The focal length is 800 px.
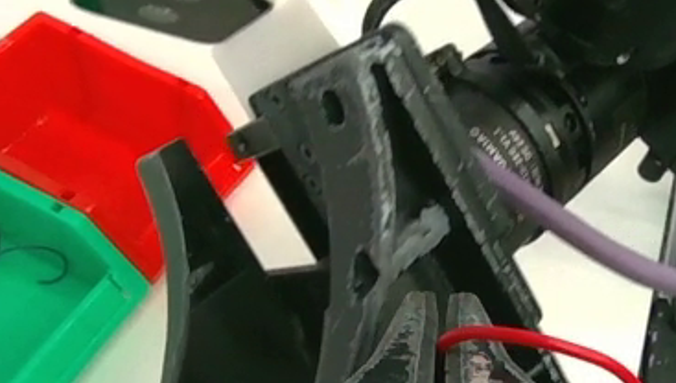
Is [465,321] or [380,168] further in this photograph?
[380,168]

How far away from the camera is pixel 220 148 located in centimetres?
58.1

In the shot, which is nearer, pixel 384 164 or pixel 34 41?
pixel 384 164

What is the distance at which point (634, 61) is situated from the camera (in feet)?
0.70

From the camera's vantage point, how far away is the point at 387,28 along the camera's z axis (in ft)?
0.51

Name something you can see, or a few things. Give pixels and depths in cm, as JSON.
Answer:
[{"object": "red bin", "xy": [56, 100], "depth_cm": 63.4}]

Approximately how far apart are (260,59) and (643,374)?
433mm

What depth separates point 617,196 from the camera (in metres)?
0.63

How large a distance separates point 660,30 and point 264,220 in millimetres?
422

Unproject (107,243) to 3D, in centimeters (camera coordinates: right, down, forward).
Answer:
(-13.7, 3.2, 50.8)

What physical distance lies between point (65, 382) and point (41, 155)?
19.7cm

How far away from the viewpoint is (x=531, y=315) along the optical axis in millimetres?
166

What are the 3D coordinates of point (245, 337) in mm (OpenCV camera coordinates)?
(-26, 43, 238)

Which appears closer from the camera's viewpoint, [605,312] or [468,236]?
[468,236]

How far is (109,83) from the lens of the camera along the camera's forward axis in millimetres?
596

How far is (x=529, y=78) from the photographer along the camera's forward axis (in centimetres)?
22.6

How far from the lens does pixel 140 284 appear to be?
1.724ft

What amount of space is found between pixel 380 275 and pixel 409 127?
29mm
